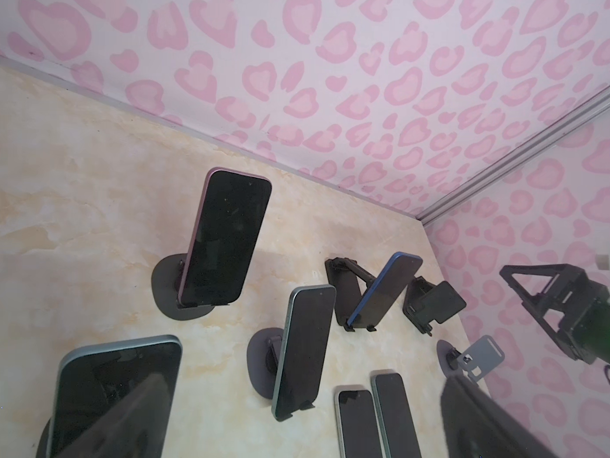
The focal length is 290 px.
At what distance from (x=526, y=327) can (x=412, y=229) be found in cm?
33.6

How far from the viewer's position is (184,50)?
42.3cm

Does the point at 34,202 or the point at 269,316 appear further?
the point at 269,316

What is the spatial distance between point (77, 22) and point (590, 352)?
732mm

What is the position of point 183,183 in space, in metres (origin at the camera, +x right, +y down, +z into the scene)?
(-0.185, -0.064, 0.444)

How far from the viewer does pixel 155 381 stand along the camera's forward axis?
88 millimetres

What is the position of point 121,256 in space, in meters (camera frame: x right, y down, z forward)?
(-0.217, 0.031, 0.345)

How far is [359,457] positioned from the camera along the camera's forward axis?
0.40 metres

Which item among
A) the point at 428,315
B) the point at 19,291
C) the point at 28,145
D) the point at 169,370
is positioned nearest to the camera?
the point at 169,370

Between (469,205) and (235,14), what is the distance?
74.6cm

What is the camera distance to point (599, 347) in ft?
1.07

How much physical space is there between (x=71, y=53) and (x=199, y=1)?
7.61 inches

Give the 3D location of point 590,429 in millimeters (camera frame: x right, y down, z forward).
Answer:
(565, 370, 586)

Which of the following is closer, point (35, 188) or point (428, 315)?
point (35, 188)

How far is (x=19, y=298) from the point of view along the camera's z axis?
0.28 meters

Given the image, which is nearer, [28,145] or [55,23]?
[28,145]

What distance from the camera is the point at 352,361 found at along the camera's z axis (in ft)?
1.57

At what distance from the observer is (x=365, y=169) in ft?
2.32

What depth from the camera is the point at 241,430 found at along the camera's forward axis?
1.102ft

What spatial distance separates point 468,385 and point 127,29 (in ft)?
1.68

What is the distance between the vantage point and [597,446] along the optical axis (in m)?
0.57

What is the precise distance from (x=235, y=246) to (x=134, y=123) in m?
0.28

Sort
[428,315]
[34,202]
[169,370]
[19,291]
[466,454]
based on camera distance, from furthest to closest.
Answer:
[428,315]
[34,202]
[19,291]
[169,370]
[466,454]
